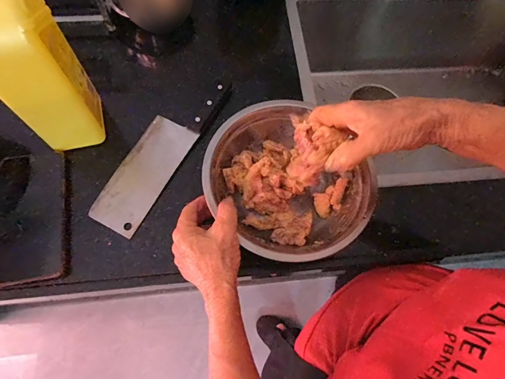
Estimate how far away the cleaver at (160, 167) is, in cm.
45.5
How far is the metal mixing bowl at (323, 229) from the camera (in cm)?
42.0
